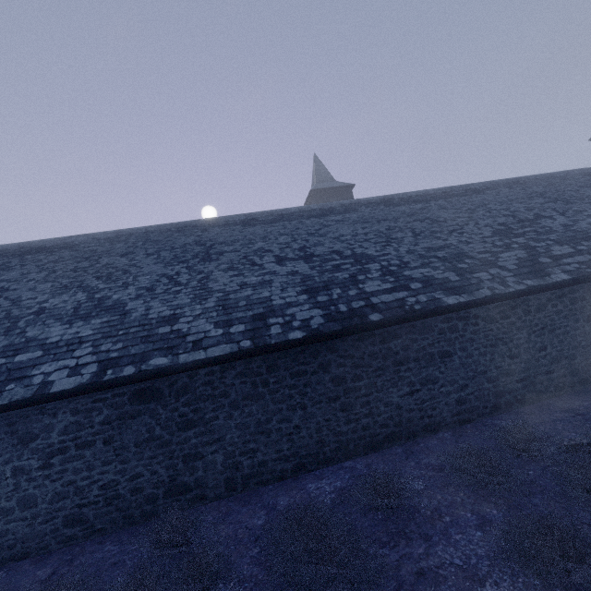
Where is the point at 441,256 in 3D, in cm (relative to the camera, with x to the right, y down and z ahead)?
(485, -130, 980)

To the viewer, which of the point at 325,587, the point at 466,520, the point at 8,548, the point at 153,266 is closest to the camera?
the point at 325,587

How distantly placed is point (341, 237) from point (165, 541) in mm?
9995

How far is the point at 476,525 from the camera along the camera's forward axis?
3.95 meters

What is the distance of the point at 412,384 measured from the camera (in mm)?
7168

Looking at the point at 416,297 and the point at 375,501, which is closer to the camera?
the point at 375,501

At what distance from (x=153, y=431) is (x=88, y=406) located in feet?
4.62

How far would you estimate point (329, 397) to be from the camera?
6.81m

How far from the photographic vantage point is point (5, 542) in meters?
5.46

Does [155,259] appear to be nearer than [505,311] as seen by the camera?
No

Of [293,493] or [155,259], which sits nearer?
[293,493]

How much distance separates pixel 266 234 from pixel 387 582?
35.6 feet

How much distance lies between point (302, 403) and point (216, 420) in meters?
1.90

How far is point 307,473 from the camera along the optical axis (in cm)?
646

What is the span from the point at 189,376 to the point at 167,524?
2.56 metres

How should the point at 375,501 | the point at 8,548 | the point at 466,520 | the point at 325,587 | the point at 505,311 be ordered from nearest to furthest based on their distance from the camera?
1. the point at 325,587
2. the point at 466,520
3. the point at 375,501
4. the point at 8,548
5. the point at 505,311

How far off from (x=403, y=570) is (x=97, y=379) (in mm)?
6074

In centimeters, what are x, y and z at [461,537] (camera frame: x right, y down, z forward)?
(213, 312, 380)

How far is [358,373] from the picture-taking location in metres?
7.01

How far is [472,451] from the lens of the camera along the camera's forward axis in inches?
211

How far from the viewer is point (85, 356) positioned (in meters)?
6.61

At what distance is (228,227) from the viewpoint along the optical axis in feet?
43.1

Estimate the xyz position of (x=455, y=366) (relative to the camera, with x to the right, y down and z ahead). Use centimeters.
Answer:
(402, 177, 742)
